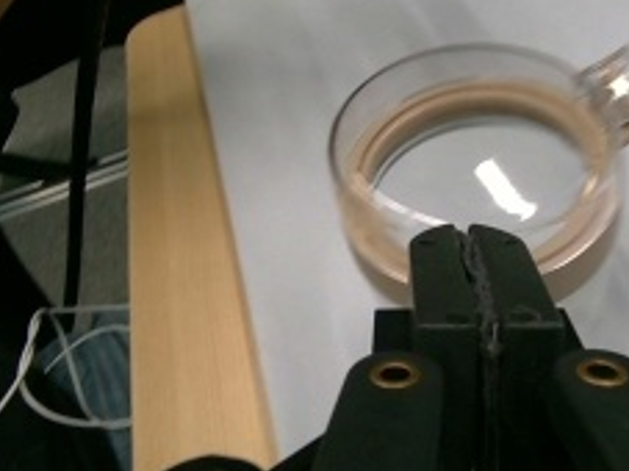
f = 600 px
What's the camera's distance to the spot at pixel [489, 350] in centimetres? 7.7 centimeters
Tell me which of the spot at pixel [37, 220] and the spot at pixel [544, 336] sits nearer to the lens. the spot at pixel [544, 336]
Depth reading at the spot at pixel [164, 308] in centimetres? 30.9 centimeters
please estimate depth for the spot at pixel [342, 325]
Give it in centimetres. 25.7 centimeters
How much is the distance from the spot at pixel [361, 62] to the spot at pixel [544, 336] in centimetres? 30.9 centimeters
